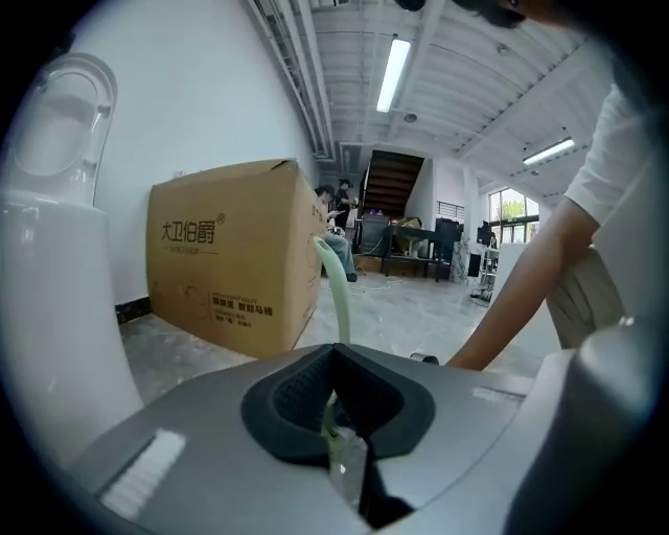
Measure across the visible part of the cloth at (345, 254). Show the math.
Physical span ≈ 54.9 cm
Endpoints: (331, 233), (355, 269)
Apparent span = √((355 - 331)² + (269 - 233)²) = 43 px
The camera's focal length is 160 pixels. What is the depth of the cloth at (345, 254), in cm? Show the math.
Distance from the camera = focal length × physical span / apparent span = 160 × 54.9 / 43 = 204.3 cm
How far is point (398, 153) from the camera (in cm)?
288.1
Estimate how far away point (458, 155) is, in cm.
250.9
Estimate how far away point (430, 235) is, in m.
2.380
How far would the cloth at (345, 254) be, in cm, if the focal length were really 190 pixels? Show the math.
Distance from the camera = focal length × physical span / apparent span = 190 × 54.9 / 43 = 242.6 cm
